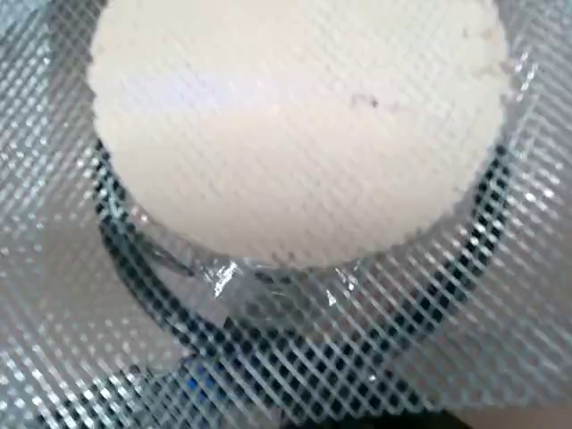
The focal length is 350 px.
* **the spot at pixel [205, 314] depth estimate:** 2.4 in
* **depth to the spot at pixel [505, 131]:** 2.5 in
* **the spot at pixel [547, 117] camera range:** 2.5 in
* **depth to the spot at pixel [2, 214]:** 2.6 in
